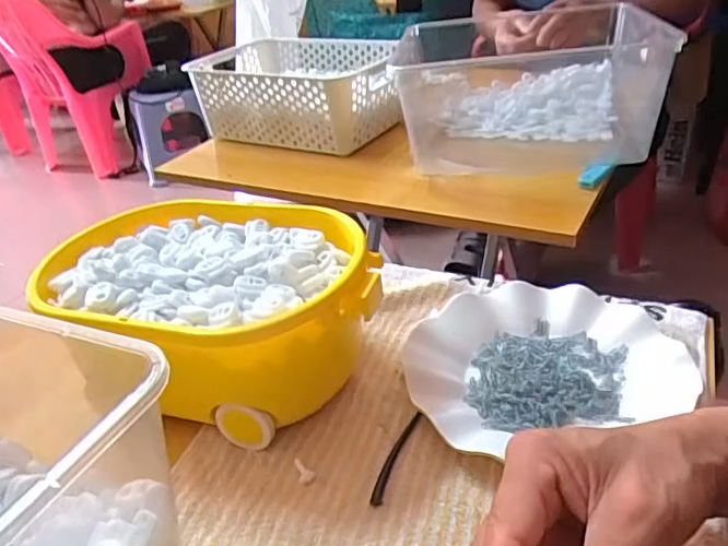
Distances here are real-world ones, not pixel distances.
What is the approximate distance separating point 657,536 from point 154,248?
14.83 inches

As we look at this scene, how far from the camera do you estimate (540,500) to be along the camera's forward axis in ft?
0.82

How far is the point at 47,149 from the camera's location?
2.42m

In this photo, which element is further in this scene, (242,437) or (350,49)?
(350,49)

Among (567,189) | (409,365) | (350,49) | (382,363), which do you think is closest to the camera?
(409,365)

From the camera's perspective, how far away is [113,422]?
23.7cm

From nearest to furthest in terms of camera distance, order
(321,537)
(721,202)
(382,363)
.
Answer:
(321,537) → (382,363) → (721,202)

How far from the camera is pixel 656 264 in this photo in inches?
56.99

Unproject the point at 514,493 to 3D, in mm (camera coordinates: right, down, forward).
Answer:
(63, 92, 256)

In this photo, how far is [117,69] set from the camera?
2132 mm

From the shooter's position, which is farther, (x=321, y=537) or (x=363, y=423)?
(x=363, y=423)

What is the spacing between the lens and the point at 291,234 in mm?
463

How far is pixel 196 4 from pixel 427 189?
6.398 feet

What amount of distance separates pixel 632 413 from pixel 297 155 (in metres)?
0.60

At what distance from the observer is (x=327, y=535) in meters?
0.34

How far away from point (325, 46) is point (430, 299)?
602 millimetres

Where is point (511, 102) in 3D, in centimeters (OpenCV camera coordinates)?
(20.8, -24.2, 86.2)

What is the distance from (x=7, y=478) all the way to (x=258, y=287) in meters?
0.18

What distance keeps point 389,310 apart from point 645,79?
0.59 meters

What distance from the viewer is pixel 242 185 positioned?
32.04 inches

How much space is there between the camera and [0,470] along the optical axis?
358 millimetres

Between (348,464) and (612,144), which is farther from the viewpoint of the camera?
(612,144)

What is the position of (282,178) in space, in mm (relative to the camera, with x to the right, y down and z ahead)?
(-108, -125, 806)
